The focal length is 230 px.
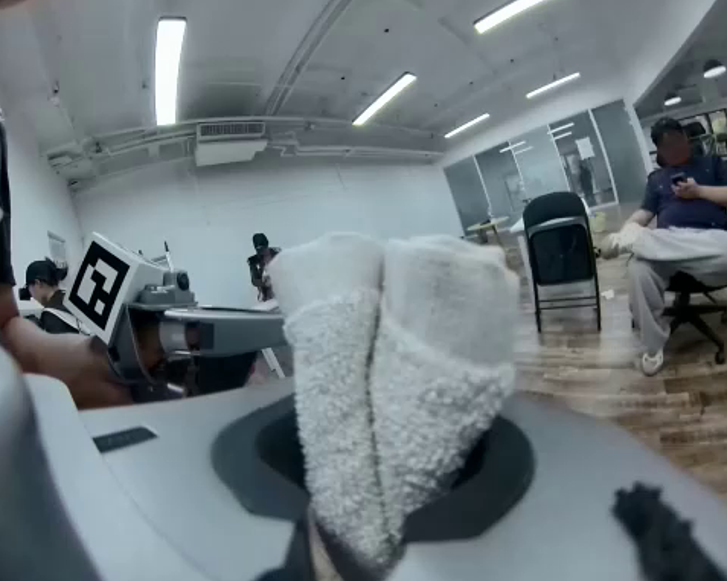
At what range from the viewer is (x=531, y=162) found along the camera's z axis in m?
4.243

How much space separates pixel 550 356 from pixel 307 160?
4.455 metres

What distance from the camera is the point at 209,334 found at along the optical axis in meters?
0.166

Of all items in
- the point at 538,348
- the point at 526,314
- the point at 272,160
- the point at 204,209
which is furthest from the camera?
the point at 272,160

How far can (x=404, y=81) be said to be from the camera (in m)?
2.156

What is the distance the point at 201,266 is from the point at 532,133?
732.0cm

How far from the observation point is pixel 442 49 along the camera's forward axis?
237.9 centimetres

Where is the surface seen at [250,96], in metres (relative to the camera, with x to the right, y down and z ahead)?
(-1.589, -2.538, 2.285)

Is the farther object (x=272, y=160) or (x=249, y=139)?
(x=272, y=160)

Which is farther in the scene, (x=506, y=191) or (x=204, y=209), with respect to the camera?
(x=506, y=191)

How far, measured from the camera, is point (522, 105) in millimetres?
3709

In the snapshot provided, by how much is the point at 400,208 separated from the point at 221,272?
151.26 inches

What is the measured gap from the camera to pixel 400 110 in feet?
13.609

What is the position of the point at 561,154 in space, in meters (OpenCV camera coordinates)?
(4.653, -3.057, 3.667)

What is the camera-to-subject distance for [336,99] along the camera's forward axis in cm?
324.2

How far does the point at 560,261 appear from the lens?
1.268 metres

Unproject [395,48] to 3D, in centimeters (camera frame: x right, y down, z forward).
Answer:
(41.5, -354.0, 225.3)

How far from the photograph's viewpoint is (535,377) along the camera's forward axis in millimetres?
1113

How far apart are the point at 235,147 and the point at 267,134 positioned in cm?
57.6

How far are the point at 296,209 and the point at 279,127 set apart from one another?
1383 millimetres

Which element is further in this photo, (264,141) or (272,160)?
(272,160)

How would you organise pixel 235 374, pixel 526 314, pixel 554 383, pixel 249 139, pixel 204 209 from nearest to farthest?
pixel 235 374, pixel 554 383, pixel 526 314, pixel 249 139, pixel 204 209

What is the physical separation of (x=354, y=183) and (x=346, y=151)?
70.2 centimetres
